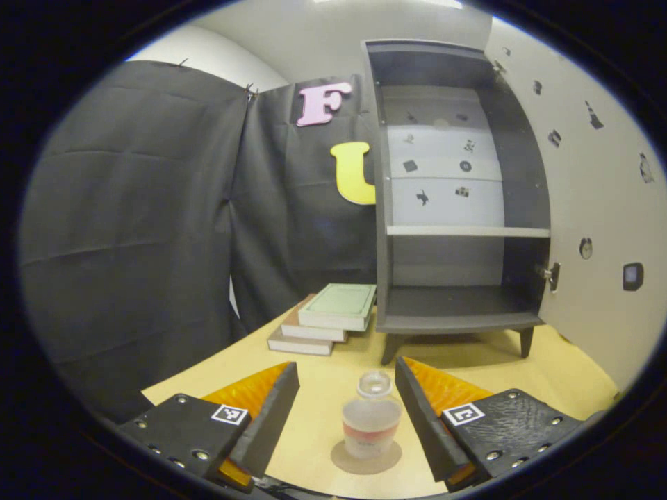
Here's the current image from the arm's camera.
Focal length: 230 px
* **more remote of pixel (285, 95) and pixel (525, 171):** pixel (285, 95)
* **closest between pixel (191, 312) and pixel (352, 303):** pixel (352, 303)
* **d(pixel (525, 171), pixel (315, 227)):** 82.5 centimeters
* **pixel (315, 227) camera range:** 96.2 centimeters
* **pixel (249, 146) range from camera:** 100.5 centimeters
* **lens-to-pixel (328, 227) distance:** 94.5 centimeters
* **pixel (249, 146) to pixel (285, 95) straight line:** 42.6 centimeters
